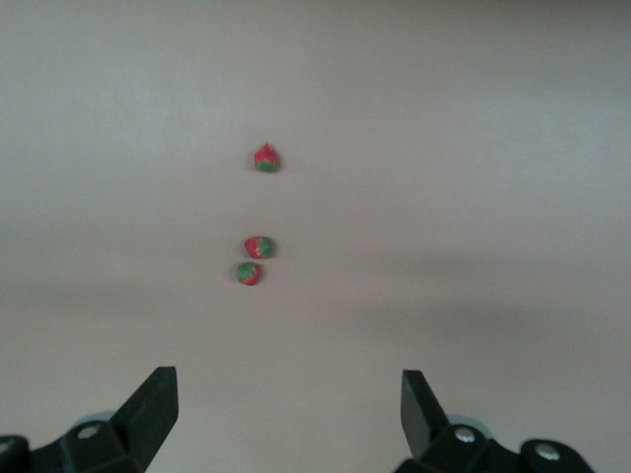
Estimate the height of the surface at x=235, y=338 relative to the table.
about 0.0 cm

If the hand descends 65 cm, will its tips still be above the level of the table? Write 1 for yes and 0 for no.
0

